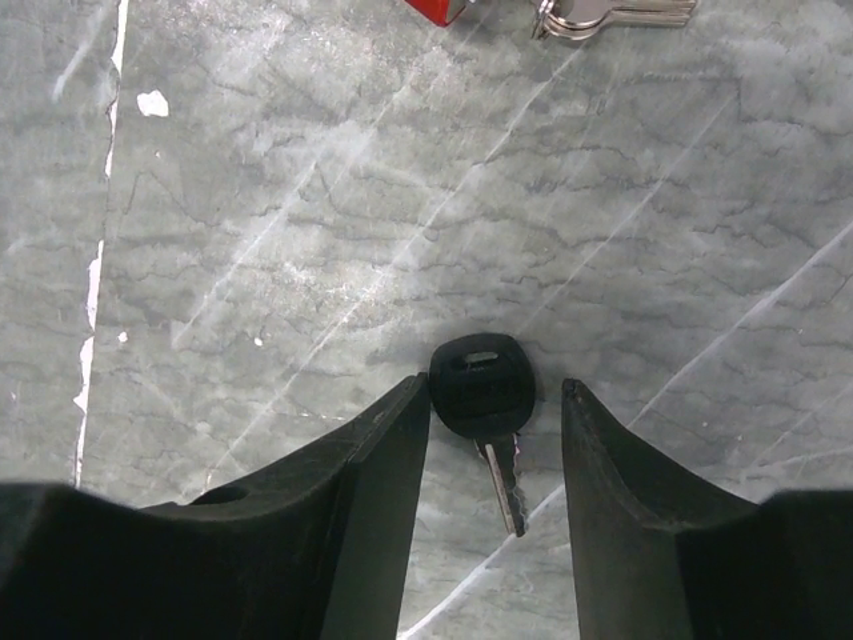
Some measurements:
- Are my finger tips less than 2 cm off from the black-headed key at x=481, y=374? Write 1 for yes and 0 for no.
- 1
